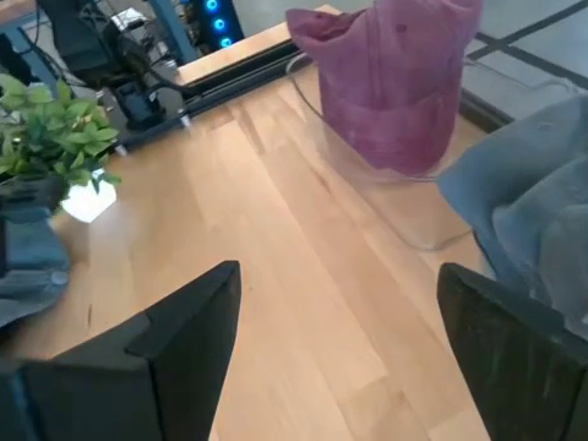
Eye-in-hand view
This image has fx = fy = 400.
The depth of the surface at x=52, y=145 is 44 cm.
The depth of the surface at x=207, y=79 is 66 cm.
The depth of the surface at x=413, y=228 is 39 cm.
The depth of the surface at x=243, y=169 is 52 cm.
